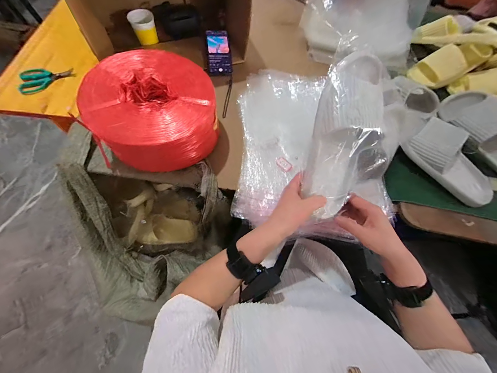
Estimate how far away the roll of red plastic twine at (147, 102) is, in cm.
49.5
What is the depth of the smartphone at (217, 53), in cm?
66.1
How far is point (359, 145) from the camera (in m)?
0.333
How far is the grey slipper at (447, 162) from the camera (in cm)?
50.7
